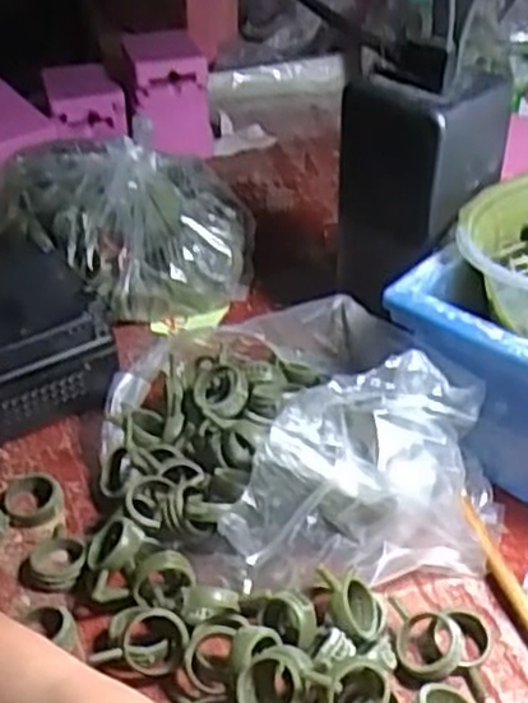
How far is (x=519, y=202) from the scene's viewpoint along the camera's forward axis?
0.394 metres

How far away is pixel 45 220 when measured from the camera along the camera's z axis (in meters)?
0.467

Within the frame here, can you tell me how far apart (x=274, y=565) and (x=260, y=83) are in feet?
1.510

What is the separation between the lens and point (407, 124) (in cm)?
37.0

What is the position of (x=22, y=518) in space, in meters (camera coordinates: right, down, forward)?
(-0.099, 0.070, 0.360)

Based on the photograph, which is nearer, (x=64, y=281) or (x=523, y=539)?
(x=523, y=539)

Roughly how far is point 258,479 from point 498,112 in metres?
0.177

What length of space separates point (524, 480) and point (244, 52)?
0.516 meters

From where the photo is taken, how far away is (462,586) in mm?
331

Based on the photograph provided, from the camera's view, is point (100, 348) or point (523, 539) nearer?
point (523, 539)

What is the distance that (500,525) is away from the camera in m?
0.358

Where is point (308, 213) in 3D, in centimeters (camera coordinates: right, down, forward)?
(2.8, -8.1, 56.8)

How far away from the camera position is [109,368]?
0.412 meters

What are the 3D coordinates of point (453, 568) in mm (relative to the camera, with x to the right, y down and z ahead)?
(75, 85, 336)

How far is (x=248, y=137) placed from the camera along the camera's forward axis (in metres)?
0.638

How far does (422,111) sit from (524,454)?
139mm

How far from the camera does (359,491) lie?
31.4 centimetres

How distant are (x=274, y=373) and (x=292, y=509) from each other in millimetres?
88

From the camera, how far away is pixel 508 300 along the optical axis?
0.349 metres

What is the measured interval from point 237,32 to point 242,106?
0.130 m
